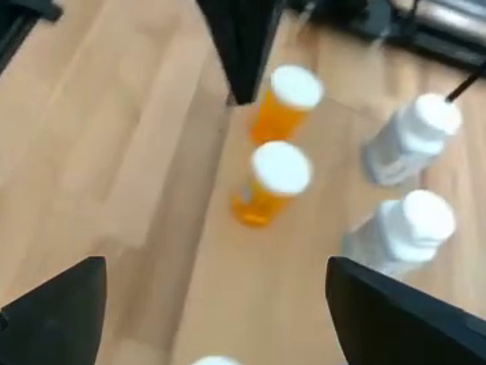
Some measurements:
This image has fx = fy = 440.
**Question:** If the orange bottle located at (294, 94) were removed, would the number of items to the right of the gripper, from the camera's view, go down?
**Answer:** yes

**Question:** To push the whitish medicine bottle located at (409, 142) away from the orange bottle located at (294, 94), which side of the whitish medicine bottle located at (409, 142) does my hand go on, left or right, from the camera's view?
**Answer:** left

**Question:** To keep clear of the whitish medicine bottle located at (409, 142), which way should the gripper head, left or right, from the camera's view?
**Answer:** left

